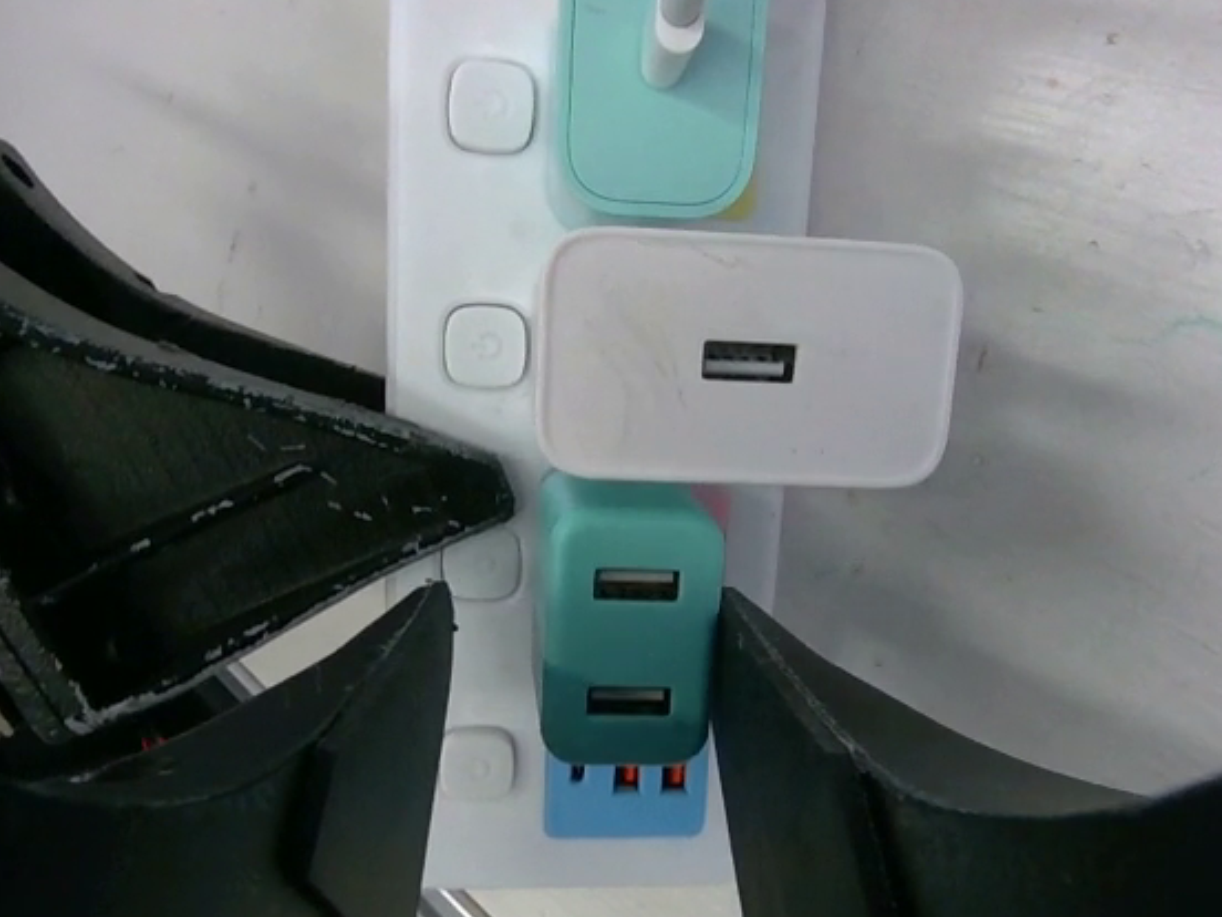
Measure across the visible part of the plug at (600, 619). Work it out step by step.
Physical span ≈ 2.7 cm
Edges: (536, 617), (715, 625)
Span in pixels = √((715 − 536)² + (625 − 617)²) = 179 px
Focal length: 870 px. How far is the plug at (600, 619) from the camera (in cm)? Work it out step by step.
Distance from the camera = focal length × physical span / span in pixels = 870 × 2.7 / 179 = 13.1 cm
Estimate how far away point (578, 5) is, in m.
0.12
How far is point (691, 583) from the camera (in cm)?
12.7
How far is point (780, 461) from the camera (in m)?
0.12
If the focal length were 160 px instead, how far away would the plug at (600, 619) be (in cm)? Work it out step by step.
Distance from the camera = focal length × physical span / span in pixels = 160 × 2.7 / 179 = 2.4 cm
